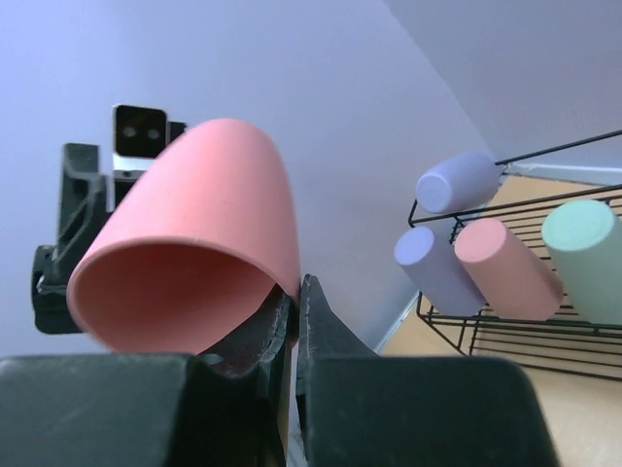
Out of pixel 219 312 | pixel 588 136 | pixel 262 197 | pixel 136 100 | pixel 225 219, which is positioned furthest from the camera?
pixel 588 136

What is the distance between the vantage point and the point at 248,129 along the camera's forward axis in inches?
7.13

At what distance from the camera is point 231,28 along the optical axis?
0.562m

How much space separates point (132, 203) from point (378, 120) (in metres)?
0.632

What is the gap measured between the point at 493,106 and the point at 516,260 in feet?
1.576

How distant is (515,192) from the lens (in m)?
0.794

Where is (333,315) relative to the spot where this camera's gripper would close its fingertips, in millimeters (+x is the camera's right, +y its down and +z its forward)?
(11, 2, -46)

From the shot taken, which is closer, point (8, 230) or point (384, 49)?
point (8, 230)

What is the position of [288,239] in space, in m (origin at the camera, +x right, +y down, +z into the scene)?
(-0.009, 0.001, 0.140)

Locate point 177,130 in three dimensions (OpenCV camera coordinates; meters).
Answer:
(-0.116, -0.090, 0.328)

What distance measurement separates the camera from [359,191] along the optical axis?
0.718m

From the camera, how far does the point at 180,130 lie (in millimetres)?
330

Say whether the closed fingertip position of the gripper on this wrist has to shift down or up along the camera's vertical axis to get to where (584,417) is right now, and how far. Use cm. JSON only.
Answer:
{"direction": "down", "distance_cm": 21.3}

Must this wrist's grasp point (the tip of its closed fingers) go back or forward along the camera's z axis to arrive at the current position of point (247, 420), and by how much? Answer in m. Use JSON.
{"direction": "back", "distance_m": 0.096}

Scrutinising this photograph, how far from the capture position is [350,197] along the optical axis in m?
0.713

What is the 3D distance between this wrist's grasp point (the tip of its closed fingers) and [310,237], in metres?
0.552

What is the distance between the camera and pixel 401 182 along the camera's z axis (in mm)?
752

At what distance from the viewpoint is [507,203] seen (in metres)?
0.771

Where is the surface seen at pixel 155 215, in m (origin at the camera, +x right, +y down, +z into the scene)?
(-0.047, -0.006, 0.115)

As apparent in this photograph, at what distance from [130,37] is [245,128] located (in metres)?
0.455

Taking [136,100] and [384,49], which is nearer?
[136,100]

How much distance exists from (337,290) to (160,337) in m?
0.613

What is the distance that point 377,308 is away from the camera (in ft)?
2.645

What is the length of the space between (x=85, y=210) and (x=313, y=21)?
0.511 metres

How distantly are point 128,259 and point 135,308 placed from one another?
0.020 metres

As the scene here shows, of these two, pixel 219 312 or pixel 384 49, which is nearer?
pixel 219 312

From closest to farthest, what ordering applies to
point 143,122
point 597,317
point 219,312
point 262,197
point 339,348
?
1. point 339,348
2. point 262,197
3. point 219,312
4. point 143,122
5. point 597,317
